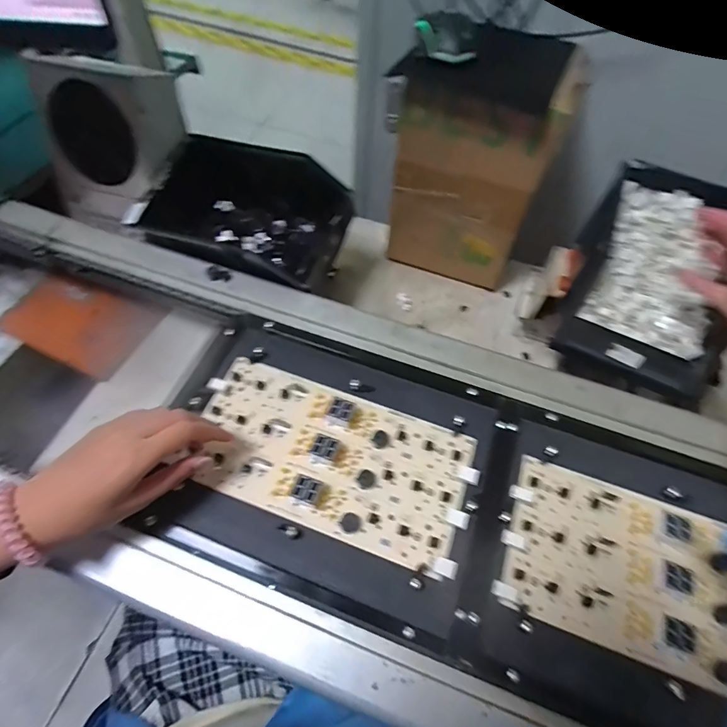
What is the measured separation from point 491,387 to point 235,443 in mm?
261

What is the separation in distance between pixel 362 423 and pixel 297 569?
14.0cm

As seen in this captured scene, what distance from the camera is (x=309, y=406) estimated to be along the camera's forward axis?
1.369ft

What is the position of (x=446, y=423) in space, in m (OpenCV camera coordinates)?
(0.082, 0.059, 0.413)

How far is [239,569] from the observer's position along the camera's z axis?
1.119 feet

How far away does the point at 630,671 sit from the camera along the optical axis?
31.3 centimetres

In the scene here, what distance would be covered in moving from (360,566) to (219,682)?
0.275m

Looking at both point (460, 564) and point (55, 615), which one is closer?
point (460, 564)

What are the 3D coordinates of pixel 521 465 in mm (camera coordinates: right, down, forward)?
(150, 97, 396)

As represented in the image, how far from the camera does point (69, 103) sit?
1.605ft

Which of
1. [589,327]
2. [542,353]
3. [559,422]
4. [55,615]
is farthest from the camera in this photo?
[55,615]

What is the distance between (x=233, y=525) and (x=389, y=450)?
15.3cm

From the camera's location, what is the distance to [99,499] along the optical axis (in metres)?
0.290

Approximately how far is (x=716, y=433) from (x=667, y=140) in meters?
0.442

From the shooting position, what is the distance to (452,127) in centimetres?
46.7

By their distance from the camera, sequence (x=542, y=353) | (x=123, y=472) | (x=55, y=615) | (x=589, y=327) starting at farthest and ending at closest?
(x=55, y=615) > (x=542, y=353) > (x=589, y=327) > (x=123, y=472)

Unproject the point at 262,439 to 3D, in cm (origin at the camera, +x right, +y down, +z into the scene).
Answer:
(-9.8, 7.3, 40.2)

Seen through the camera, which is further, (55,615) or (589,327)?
(55,615)

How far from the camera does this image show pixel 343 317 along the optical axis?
17.81 inches

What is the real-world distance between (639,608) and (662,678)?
0.046 meters

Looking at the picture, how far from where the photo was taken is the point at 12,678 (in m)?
0.913

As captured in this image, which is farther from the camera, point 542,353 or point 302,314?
point 542,353

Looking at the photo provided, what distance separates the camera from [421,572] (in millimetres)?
346
